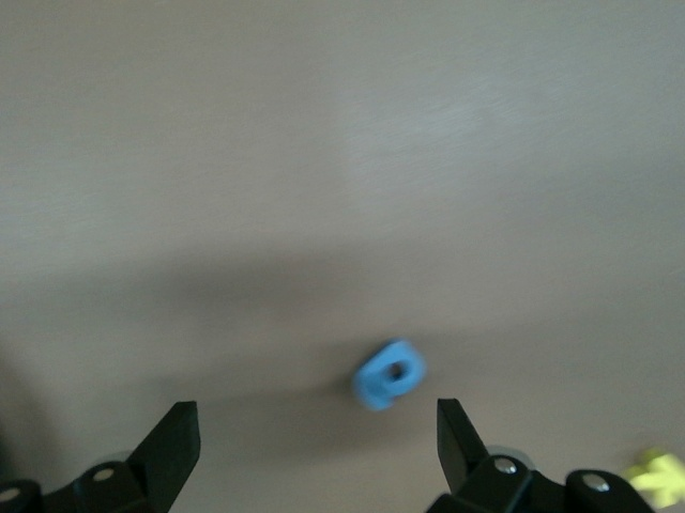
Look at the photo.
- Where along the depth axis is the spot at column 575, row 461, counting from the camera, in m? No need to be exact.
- The camera is 0.22 m from the spot at column 575, row 461.
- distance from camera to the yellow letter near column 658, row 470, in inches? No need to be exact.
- 8 in from the camera.
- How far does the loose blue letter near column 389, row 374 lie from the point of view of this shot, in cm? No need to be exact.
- Close to 21 cm.
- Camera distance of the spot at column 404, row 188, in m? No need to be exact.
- Close to 0.20 m.
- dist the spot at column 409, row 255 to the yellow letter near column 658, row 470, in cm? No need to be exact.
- Close to 17 cm.
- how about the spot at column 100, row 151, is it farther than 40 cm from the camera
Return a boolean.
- false
